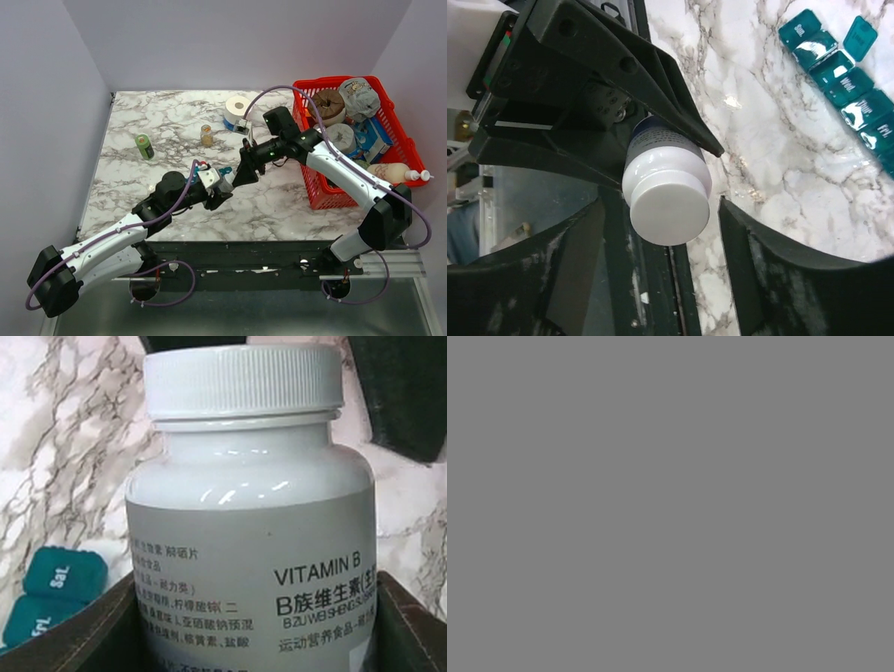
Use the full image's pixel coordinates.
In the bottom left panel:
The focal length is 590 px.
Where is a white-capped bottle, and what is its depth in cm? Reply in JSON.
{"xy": [249, 520], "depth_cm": 9.6}
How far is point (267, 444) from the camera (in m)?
0.100
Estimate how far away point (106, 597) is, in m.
0.122
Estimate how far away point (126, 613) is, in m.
0.113
